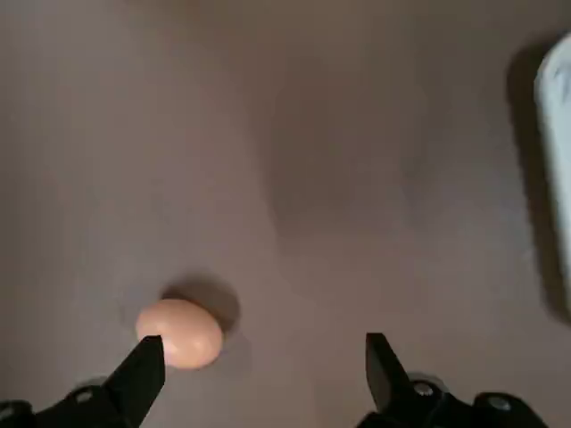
In camera coordinates, the surface at (337, 226) has a depth of 24.9 cm.
Along the camera's viewing axis, the surface at (388, 411) is 8.8 cm out.
The camera depth at the egg at (180, 332) is 22.2 cm.
The distance separating the surface at (388, 411) and the surface at (367, 298) is roughly 16.9 cm.
The camera sees the surface at (130, 236) at a depth of 24.7 cm.
The distance from the camera to the surface at (429, 61) is 24.0 cm.
